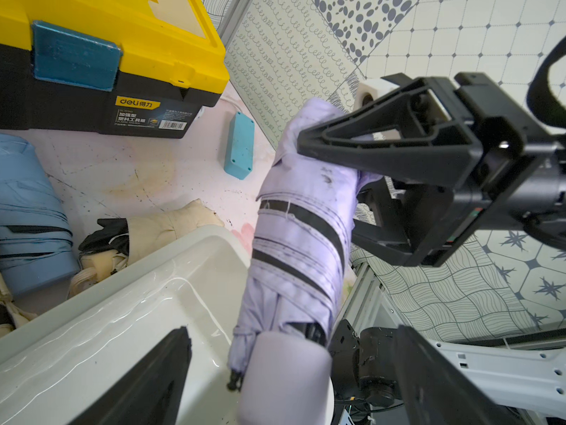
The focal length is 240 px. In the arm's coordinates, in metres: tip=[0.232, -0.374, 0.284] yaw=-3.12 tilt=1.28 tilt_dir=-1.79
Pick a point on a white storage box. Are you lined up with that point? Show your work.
White storage box: at (163, 253)
Where the gripper would land if it went straight down: (138, 399)
Error right in the picture ≈ -0.043 m (measured parallel to the ground, though from here the point appears right of the landing spot)
Error up in the picture ≈ 0.079 m
Picture right, in the arm's axes = (cos(yaw), sin(yaw)) = (cos(-3.12), sin(-3.12)) = (-1.000, -0.022)
Picture up, in the arm's axes = (-sin(yaw), cos(yaw)) = (0.022, -1.000)
Move = error right × picture right + error up × picture up = -0.043 × (-1.000, -0.022) + 0.079 × (0.022, -1.000) = (0.045, -0.078) m
Goal = tip + move = (0.232, -0.374) + (0.045, -0.078) = (0.277, -0.452) m
Distance to move = √(0.045² + (-0.078)²) = 0.090 m
Lined up (within 0.02 m)? 0.090 ≥ 0.02, so no
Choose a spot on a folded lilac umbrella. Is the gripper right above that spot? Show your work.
Folded lilac umbrella: at (298, 238)
Where the gripper would land if it went straight down: (138, 399)
Error right in the picture ≈ -0.007 m (measured parallel to the ground, though from here the point appears right of the landing spot)
Error up in the picture ≈ 0.035 m
Picture right, in the arm's axes = (cos(yaw), sin(yaw)) = (cos(-3.12), sin(-3.12)) = (-1.000, -0.022)
Picture up, in the arm's axes = (-sin(yaw), cos(yaw)) = (0.022, -1.000)
Move = error right × picture right + error up × picture up = -0.007 × (-1.000, -0.022) + 0.035 × (0.022, -1.000) = (0.008, -0.035) m
Goal = tip + move = (0.232, -0.374) + (0.008, -0.035) = (0.240, -0.409) m
Distance to move = √(0.008² + (-0.035)²) = 0.036 m
Lined up (within 0.02 m)? 0.036 ≥ 0.02, so no
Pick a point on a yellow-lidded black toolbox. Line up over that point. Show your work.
Yellow-lidded black toolbox: at (67, 73)
Where the gripper would land if it went straight down: (138, 399)
Error right in the picture ≈ -0.187 m
Error up in the picture ≈ 0.234 m
Picture right, in the arm's axes = (cos(yaw), sin(yaw)) = (cos(-3.12), sin(-3.12)) = (-1.000, -0.022)
Picture up, in the arm's axes = (-sin(yaw), cos(yaw)) = (0.022, -1.000)
Move = error right × picture right + error up × picture up = -0.187 × (-1.000, -0.022) + 0.234 × (0.022, -1.000) = (0.192, -0.230) m
Goal = tip + move = (0.232, -0.374) + (0.192, -0.230) = (0.424, -0.604) m
Distance to move = √(0.192² + (-0.230)²) = 0.300 m
Lined up already (within 0.02 m)? 0.300 ≥ 0.02, so no
